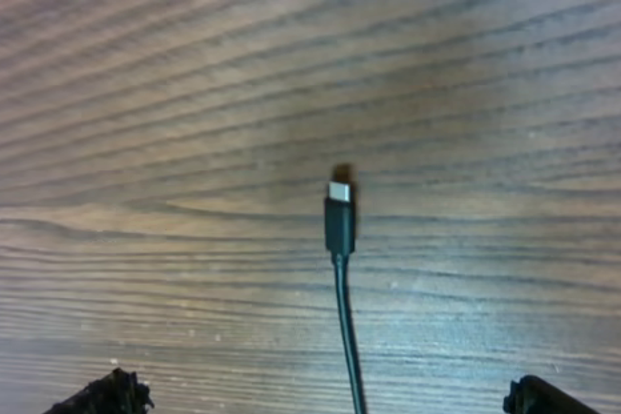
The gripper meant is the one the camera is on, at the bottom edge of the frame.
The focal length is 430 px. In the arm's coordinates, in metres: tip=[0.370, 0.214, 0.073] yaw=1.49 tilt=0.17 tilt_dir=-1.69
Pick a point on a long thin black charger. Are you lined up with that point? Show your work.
Long thin black charger: at (341, 199)
Spot straight below the gripper: (370, 246)
Offset right in the picture ≈ -0.011 m
Offset up in the picture ≈ 0.020 m
Picture right, in the arm's axes = (cos(yaw), sin(yaw)) = (cos(1.49), sin(1.49)) = (0.081, 0.997)
Picture up, in the arm's axes = (-sin(yaw), cos(yaw)) = (-0.997, 0.081)
Move = offset right * picture right + offset up * picture up = -0.011 * (0.081, 0.997) + 0.020 * (-0.997, 0.081) = (-0.021, -0.009) m
New position = tip + move = (0.370, 0.214) + (-0.021, -0.009) = (0.349, 0.205) m
Length of the move = sqrt((-0.021)^2 + (-0.009)^2) = 0.023 m
Lined up (within 0.02 m)? 0.023 >= 0.02, so no
